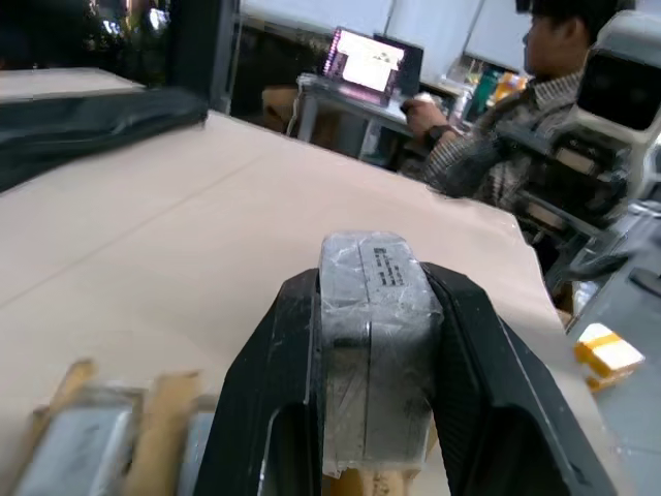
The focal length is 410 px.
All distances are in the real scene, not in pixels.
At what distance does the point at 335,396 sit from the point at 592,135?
19.9cm

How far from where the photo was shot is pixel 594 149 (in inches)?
8.01

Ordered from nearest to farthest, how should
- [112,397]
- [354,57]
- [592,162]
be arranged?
[112,397], [592,162], [354,57]

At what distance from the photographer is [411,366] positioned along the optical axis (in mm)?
76

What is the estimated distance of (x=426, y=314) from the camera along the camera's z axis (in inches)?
2.89

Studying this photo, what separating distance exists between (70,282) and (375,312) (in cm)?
26.1

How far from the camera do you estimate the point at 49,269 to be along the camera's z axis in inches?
10.59

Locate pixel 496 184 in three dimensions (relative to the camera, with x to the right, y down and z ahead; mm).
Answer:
(350, -139, 850)

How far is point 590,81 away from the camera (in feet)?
0.64

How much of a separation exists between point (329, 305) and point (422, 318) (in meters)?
0.02

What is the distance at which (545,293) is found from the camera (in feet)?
1.44

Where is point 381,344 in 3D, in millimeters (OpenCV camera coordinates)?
(9, 17, 73)

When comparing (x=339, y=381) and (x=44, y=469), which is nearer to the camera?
(x=339, y=381)

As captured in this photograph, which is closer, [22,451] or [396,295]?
[396,295]

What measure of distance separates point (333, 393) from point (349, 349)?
0.01 metres

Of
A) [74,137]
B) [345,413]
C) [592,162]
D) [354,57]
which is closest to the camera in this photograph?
[345,413]

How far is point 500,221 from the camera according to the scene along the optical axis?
60.9cm

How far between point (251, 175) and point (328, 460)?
0.45m

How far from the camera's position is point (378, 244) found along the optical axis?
0.10 metres

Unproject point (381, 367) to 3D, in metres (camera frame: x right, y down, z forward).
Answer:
(0.010, 0.022, 0.076)

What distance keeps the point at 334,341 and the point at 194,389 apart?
0.13 metres

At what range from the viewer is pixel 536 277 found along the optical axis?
47.0 centimetres

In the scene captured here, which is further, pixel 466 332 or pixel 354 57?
pixel 354 57
